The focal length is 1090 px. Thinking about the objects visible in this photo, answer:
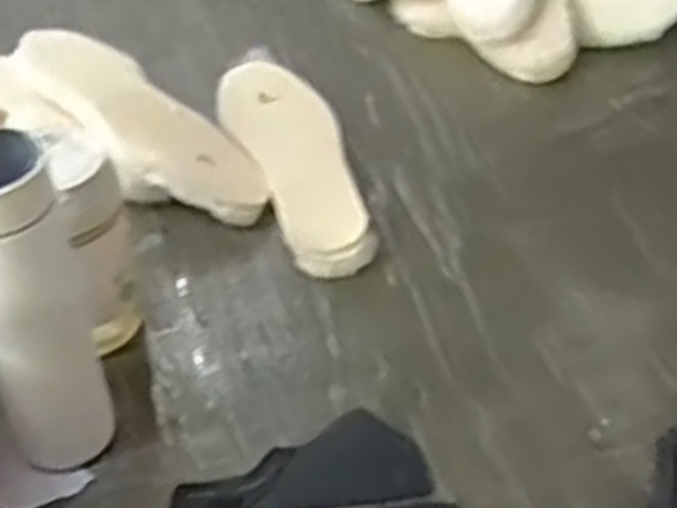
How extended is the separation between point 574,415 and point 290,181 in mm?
296

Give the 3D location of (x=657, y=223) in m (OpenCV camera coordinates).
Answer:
(0.242, -0.023, 0.834)

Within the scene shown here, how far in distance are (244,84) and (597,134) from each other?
30.6cm

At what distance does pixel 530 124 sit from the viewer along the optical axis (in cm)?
94.3

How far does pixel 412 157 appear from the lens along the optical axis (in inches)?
35.95

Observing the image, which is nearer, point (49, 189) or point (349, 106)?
point (49, 189)

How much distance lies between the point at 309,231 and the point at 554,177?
20.9 centimetres

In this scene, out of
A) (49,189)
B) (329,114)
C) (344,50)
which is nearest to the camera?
(49,189)

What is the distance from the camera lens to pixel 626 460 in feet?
2.208

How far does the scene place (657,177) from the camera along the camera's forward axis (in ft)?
2.890

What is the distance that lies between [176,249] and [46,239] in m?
0.253

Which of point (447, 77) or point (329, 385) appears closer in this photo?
point (329, 385)

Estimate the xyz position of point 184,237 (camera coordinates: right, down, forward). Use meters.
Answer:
(-0.121, -0.013, 0.854)

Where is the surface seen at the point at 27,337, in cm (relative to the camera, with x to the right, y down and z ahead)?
(-17.7, 4.8, 61.0)

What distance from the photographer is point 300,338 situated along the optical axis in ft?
2.528

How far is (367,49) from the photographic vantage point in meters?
1.023

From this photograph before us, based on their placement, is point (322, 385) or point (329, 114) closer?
point (322, 385)

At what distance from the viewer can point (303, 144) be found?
0.893 metres

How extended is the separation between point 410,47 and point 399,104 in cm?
8.7

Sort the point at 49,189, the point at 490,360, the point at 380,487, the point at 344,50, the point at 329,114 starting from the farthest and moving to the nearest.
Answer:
1. the point at 344,50
2. the point at 329,114
3. the point at 490,360
4. the point at 380,487
5. the point at 49,189

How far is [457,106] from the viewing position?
0.964 m

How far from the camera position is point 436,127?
0.944 m

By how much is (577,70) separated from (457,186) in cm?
19.6
